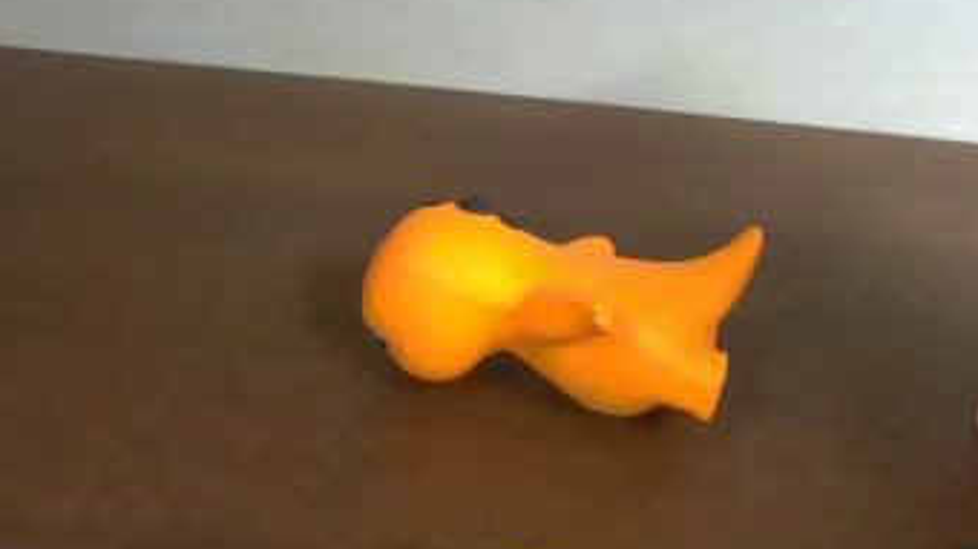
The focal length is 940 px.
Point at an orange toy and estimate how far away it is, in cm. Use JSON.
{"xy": [605, 320], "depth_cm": 32.1}
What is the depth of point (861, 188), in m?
0.549
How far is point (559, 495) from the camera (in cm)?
32.6
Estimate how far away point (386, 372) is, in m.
0.373
